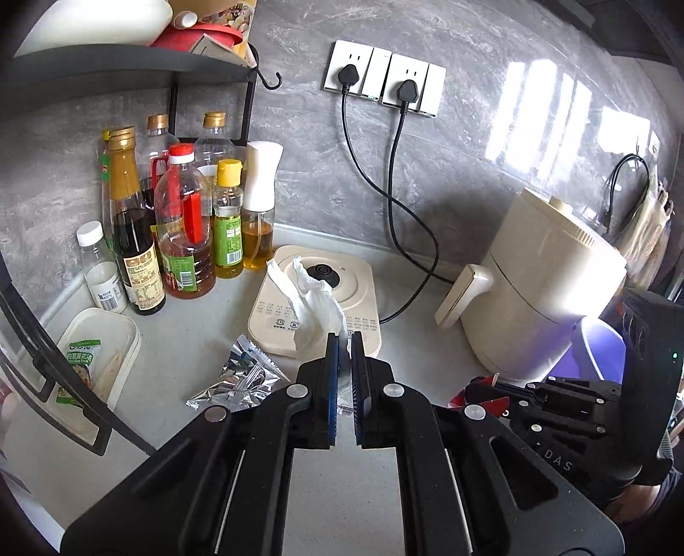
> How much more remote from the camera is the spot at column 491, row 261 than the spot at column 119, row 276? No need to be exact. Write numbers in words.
Nine centimetres
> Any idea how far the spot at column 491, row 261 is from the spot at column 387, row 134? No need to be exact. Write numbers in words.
Twenty-five centimetres
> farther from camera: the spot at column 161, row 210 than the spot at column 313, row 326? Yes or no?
Yes
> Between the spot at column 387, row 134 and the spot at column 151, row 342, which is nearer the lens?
The spot at column 151, row 342
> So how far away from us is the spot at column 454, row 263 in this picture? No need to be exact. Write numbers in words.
Forty-eight centimetres
